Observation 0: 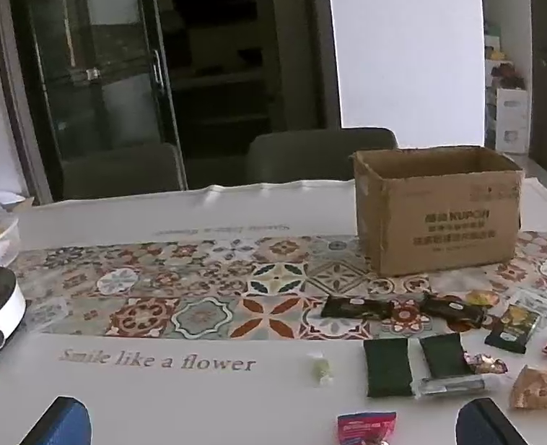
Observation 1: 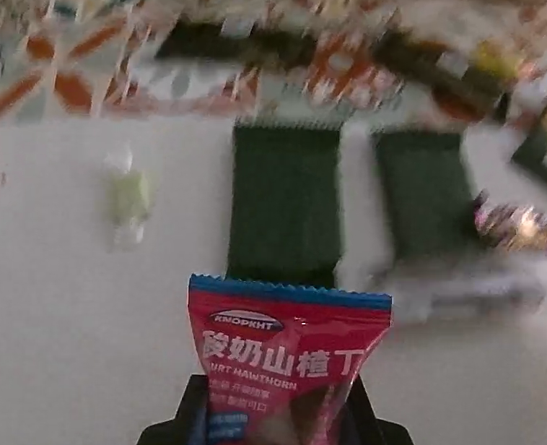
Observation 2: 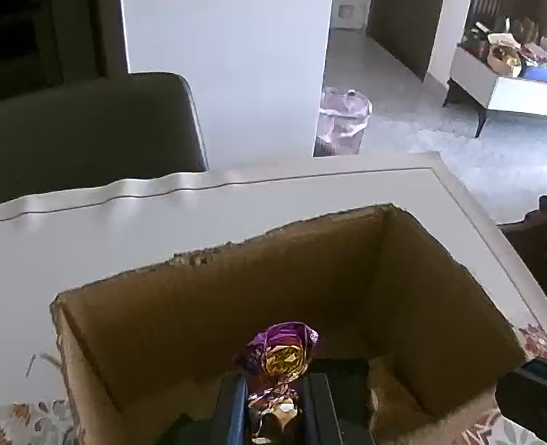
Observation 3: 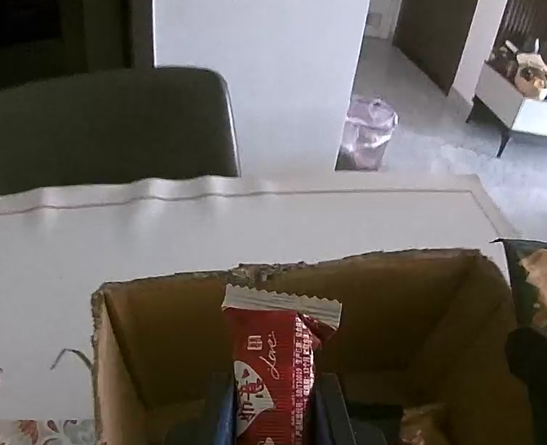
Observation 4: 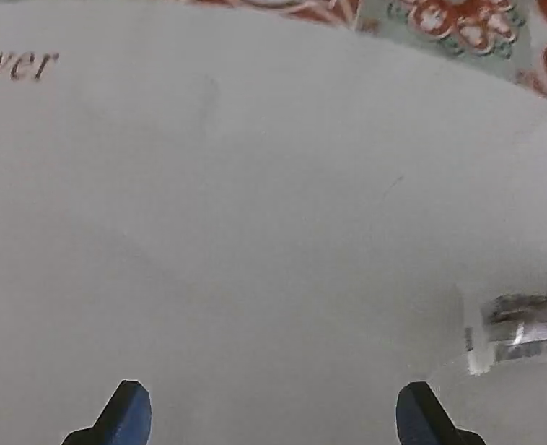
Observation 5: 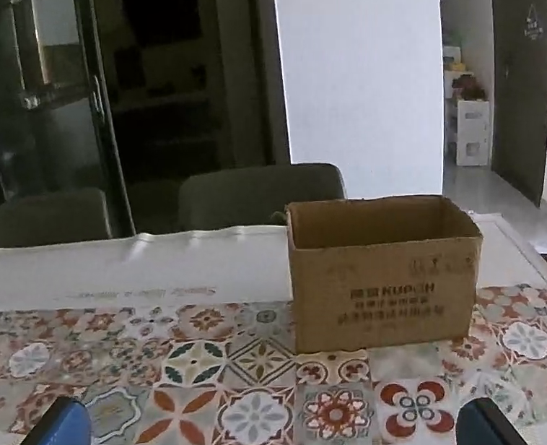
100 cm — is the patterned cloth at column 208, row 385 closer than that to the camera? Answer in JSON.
{"value": true}

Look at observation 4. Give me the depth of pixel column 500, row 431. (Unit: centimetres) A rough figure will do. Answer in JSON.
{"value_cm": 14}

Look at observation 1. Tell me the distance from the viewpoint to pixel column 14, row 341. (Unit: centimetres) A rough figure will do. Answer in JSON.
{"value_cm": 17}

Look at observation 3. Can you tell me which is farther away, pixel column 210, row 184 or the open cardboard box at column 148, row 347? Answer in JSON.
{"value": "pixel column 210, row 184"}

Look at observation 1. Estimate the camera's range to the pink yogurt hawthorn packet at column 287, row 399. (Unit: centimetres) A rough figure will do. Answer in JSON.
{"value_cm": 10}

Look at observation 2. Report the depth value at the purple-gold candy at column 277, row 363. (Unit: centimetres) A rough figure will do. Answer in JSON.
{"value_cm": 12}

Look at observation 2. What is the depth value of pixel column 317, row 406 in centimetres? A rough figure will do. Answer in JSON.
{"value_cm": 10}

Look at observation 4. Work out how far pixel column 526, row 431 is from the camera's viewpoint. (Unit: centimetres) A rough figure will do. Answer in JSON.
{"value_cm": 14}

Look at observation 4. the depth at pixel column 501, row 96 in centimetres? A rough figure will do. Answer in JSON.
{"value_cm": 18}

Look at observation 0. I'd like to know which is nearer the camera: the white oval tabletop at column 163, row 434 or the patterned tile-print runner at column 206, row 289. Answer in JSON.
{"value": "white oval tabletop"}

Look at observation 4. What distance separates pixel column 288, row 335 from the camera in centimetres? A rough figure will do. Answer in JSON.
{"value_cm": 15}

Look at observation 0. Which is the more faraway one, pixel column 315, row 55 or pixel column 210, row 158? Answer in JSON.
{"value": "pixel column 210, row 158"}

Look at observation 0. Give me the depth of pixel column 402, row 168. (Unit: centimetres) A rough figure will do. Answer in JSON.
{"value_cm": 71}

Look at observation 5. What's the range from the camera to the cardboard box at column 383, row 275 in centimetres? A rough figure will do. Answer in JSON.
{"value_cm": 50}

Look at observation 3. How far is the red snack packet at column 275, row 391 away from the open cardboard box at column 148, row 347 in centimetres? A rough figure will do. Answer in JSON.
{"value_cm": 16}

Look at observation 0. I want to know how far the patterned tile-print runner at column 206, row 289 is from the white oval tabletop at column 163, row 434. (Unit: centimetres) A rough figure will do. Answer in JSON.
{"value_cm": 28}

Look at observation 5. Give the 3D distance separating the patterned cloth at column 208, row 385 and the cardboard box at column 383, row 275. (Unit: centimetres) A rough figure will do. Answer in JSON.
{"value_cm": 25}

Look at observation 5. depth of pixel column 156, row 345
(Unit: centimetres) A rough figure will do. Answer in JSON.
{"value_cm": 60}

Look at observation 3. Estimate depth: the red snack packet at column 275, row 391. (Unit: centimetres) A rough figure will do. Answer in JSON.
{"value_cm": 10}

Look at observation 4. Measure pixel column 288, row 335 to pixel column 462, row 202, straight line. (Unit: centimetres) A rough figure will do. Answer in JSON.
{"value_cm": 9}

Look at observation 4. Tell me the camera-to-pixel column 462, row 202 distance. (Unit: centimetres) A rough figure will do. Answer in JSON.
{"value_cm": 17}

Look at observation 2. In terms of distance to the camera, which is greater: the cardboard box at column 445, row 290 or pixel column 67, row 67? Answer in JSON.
{"value": "pixel column 67, row 67"}

